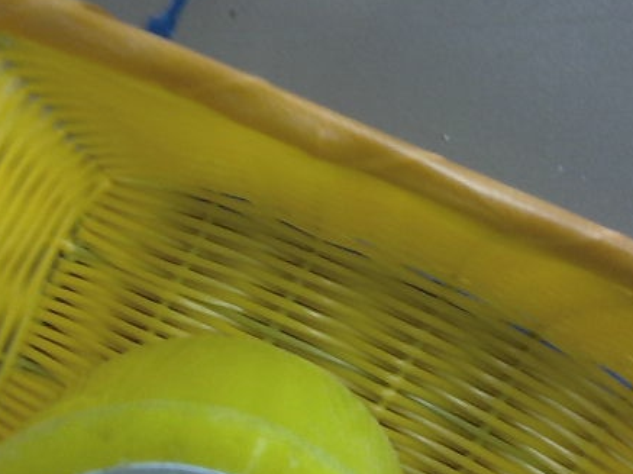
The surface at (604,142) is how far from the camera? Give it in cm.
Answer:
approximately 21.8 cm
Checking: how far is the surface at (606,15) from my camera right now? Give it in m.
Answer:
approximately 0.217 m
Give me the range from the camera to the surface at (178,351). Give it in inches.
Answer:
approximately 5.5 in
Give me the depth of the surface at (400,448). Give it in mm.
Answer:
approximately 215 mm
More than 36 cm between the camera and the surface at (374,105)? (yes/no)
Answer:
no
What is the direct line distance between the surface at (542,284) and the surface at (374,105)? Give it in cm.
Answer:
approximately 8.4 cm
